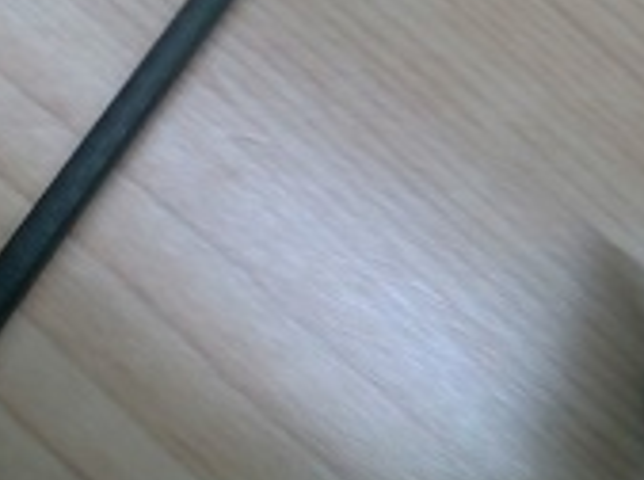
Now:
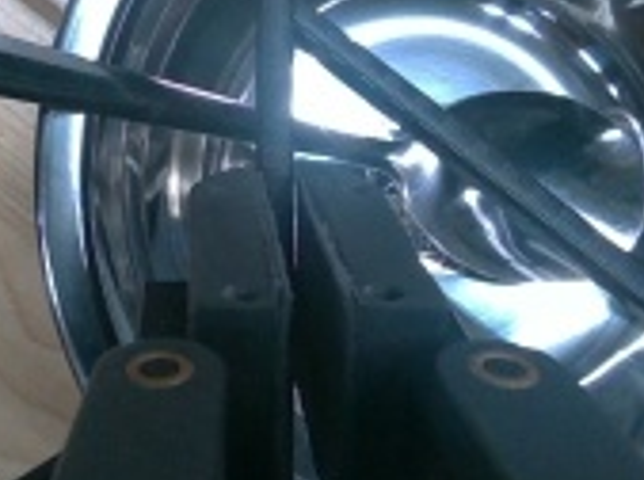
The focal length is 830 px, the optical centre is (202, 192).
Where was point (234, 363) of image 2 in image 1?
on the gripper
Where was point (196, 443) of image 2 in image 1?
on the gripper
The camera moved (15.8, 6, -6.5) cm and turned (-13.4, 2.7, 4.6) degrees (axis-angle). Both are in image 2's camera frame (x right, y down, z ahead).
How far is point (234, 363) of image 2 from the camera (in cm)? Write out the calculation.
Match in image 1: it moves with the camera, so can't triangulate
Depth ≈ 7.6 cm
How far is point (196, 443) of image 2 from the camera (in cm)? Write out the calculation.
Match in image 1: it moves with the camera, so can't triangulate
Depth ≈ 6.2 cm
